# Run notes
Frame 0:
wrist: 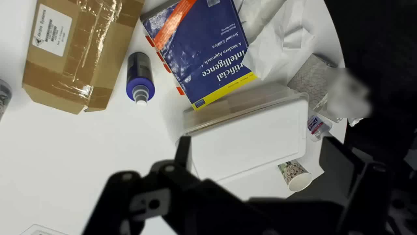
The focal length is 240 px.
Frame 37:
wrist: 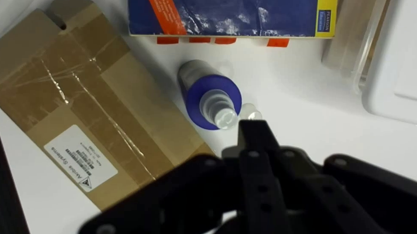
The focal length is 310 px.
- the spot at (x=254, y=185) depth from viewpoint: 4.0 inches.
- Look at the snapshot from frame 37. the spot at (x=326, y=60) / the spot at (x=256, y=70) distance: 3.6 inches.
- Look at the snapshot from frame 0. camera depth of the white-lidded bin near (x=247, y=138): 23.3 inches.
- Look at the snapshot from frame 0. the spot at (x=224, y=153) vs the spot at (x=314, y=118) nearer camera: The spot at (x=224, y=153).
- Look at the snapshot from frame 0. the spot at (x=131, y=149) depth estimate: 26.8 inches.
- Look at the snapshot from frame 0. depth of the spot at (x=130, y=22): 17.6 inches.
